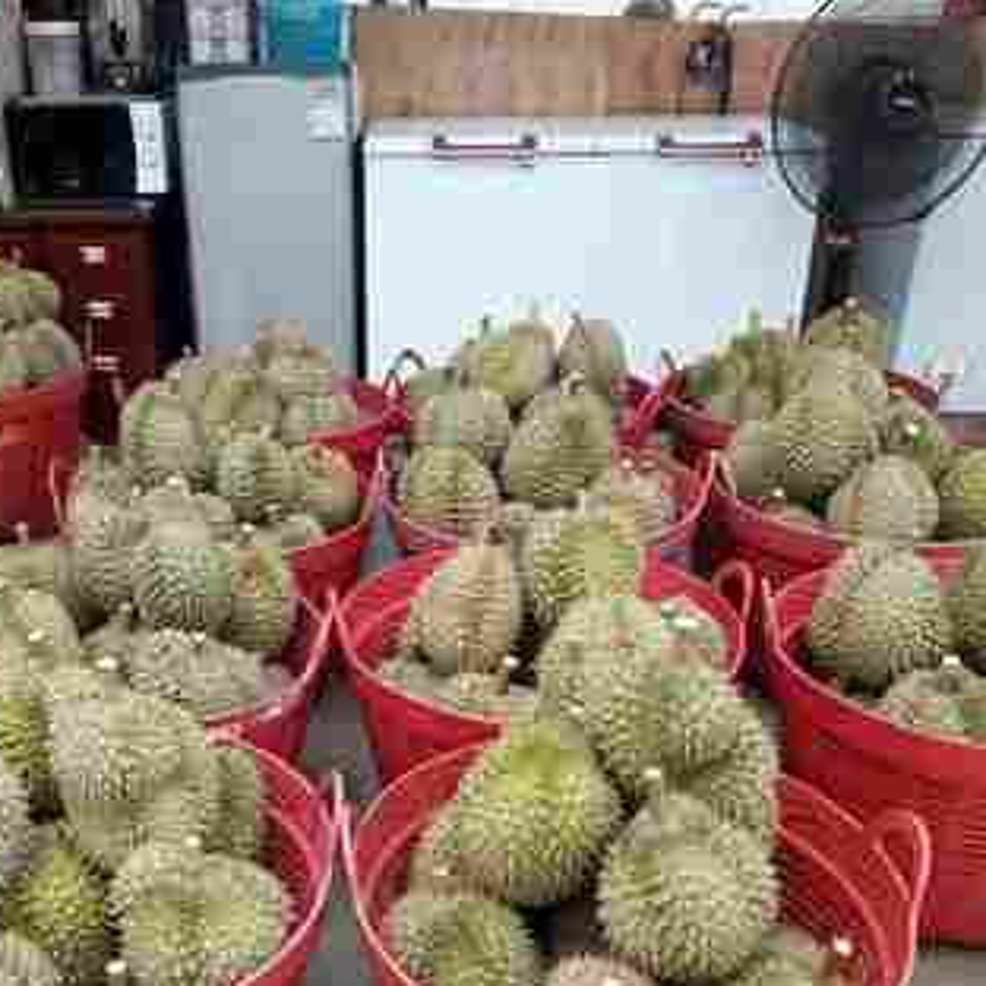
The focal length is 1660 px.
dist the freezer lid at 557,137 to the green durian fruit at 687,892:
11.0ft
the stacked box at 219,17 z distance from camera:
14.5ft
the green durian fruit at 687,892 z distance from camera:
5.5ft
